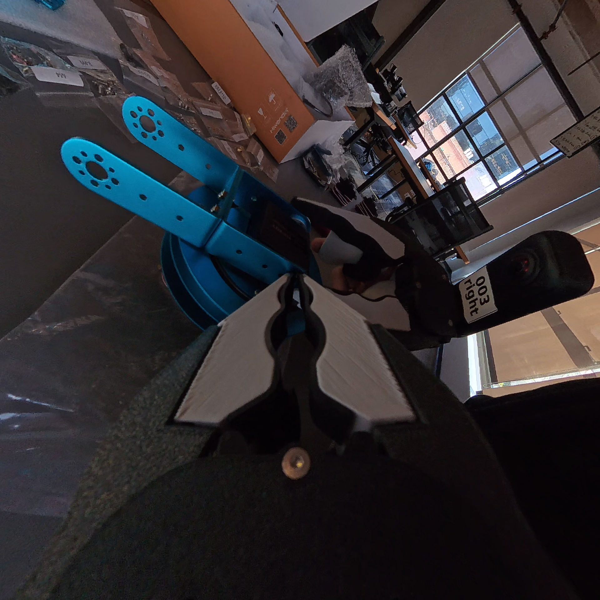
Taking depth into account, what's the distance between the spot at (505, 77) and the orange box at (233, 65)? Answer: 6.59 meters.
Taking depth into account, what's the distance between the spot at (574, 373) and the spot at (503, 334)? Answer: 0.88 meters.
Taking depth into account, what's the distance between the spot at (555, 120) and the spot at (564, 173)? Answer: 0.91 meters.
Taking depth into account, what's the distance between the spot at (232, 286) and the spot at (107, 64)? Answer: 0.29 meters.
